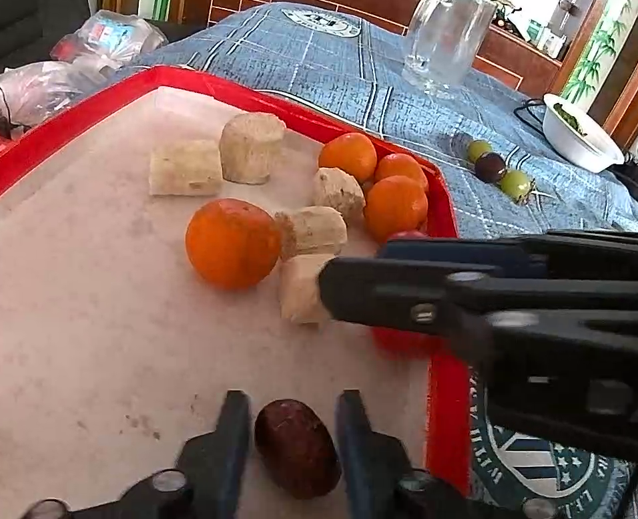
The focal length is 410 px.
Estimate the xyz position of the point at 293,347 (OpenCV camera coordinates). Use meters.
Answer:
(-0.009, 0.033, 0.152)

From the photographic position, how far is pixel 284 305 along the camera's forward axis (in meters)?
0.156

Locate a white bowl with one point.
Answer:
(583,133)

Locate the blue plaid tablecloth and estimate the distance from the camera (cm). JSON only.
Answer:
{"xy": [346, 59], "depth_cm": 47.0}

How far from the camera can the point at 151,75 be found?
23.4 centimetres

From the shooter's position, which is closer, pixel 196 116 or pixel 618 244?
pixel 618 244

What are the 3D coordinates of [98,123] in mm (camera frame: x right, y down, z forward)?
(-122, -80, 199)

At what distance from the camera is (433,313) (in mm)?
93

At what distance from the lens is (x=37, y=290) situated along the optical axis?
0.416ft

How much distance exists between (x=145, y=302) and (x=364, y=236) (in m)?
0.117

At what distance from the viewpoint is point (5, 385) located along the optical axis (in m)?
0.098

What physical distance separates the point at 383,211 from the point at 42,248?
159 mm

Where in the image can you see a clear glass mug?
(446, 37)

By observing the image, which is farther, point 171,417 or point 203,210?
point 203,210

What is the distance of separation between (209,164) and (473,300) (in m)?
0.142

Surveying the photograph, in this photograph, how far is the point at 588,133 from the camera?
52.5cm

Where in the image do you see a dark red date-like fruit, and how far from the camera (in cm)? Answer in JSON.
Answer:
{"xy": [296, 457], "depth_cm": 10.5}

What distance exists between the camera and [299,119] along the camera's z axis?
0.254 metres

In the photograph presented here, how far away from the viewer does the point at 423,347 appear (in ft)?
0.508

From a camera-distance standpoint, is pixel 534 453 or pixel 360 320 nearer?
pixel 360 320

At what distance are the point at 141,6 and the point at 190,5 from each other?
0.306 m
